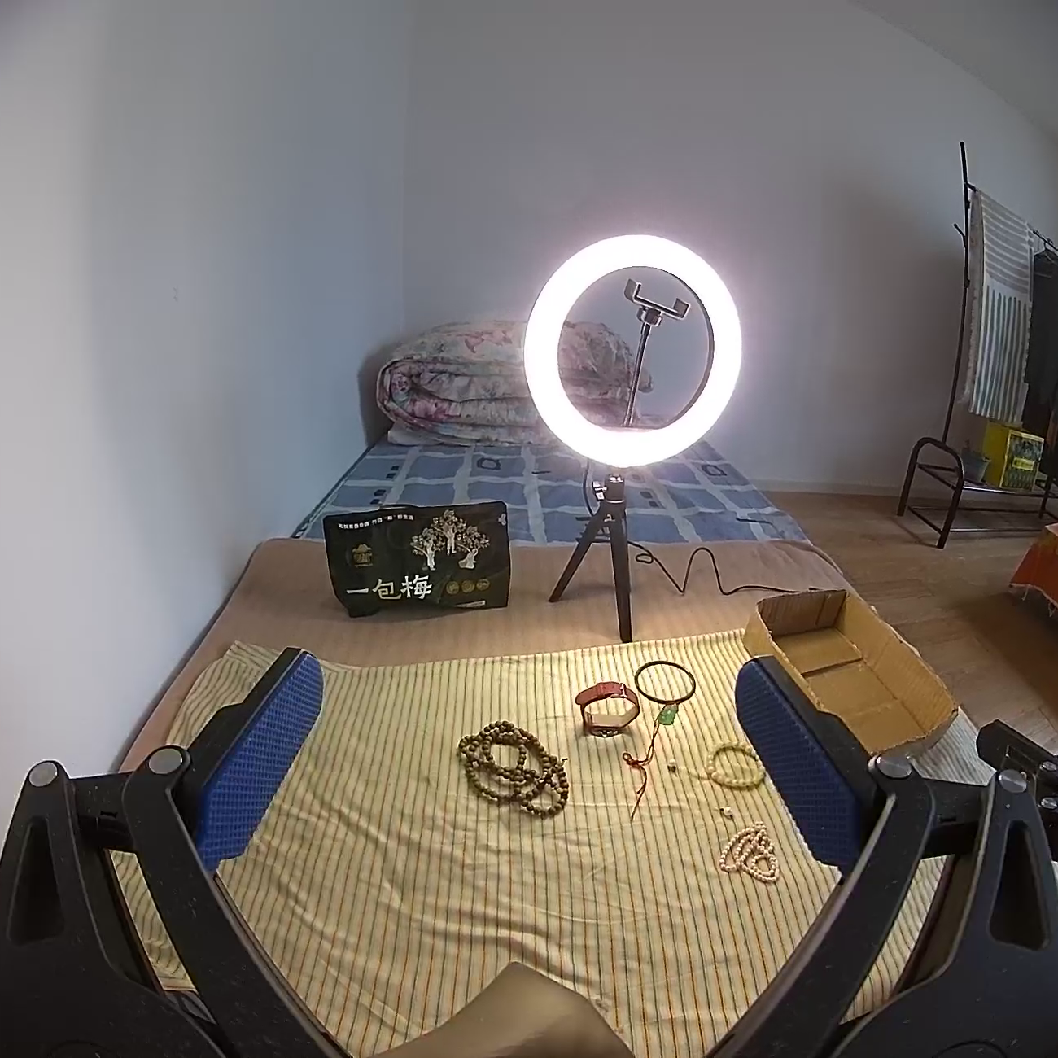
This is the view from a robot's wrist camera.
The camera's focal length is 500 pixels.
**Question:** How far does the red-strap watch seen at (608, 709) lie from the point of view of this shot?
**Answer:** Roughly 50.0 cm.

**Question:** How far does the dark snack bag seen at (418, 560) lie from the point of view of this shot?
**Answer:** Roughly 62.2 cm.

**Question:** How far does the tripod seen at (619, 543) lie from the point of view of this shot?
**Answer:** Roughly 60.8 cm.

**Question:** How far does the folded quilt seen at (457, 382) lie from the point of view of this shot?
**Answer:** Roughly 130.3 cm.

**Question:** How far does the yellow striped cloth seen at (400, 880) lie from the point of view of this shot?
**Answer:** Roughly 31.3 cm.

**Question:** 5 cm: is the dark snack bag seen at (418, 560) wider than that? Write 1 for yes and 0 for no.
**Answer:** 1

